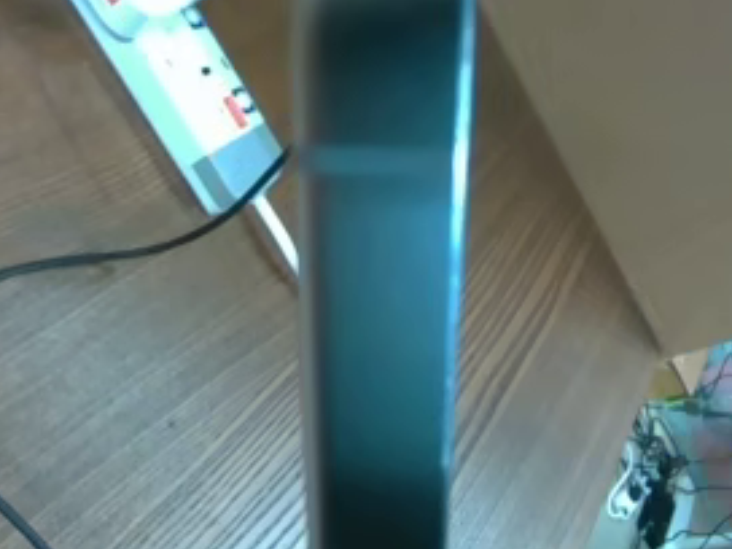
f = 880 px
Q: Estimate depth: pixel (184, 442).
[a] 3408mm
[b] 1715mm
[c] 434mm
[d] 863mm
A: [c]
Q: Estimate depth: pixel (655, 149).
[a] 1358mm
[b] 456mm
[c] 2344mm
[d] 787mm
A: [d]
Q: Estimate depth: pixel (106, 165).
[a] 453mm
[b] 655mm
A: [a]
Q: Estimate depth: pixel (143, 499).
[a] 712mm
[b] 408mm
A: [b]
